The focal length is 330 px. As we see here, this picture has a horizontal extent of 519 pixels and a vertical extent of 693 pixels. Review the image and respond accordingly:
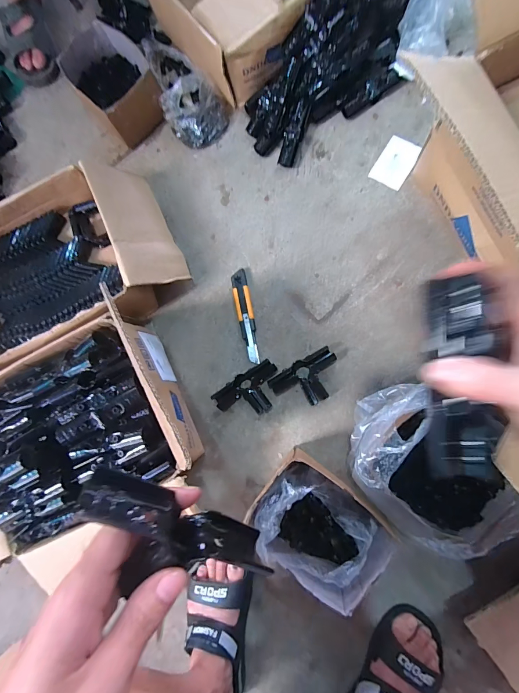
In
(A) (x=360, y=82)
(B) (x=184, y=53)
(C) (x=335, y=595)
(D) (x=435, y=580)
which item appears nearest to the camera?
(C) (x=335, y=595)

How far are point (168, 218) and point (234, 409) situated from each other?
431mm

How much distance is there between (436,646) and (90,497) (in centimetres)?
65.2

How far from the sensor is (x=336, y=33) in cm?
60.5

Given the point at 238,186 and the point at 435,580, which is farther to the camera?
the point at 238,186

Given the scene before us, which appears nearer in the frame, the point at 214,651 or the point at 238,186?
the point at 214,651

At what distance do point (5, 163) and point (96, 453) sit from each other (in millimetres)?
741

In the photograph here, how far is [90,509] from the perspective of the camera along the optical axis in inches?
7.24

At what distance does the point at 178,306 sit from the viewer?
2.265 feet

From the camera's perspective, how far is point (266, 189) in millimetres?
690

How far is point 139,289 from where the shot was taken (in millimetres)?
633

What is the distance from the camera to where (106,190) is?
59.6 centimetres

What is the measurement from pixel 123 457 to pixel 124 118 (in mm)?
653

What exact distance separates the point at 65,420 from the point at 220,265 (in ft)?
1.29

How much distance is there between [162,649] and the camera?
0.60 metres

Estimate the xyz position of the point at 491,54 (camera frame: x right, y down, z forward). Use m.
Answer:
(0.276, -0.347, 0.395)

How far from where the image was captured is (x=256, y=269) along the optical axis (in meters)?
0.67

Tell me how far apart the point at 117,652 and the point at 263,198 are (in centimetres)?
70.0

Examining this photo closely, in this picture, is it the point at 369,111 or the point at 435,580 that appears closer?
the point at 435,580

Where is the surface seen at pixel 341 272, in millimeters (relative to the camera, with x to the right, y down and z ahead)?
(160, -143, 647)

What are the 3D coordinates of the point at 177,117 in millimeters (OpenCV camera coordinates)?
(-171, -475, 691)

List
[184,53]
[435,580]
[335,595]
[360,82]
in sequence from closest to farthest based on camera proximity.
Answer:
[335,595] → [435,580] → [360,82] → [184,53]

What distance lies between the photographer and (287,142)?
67.2cm
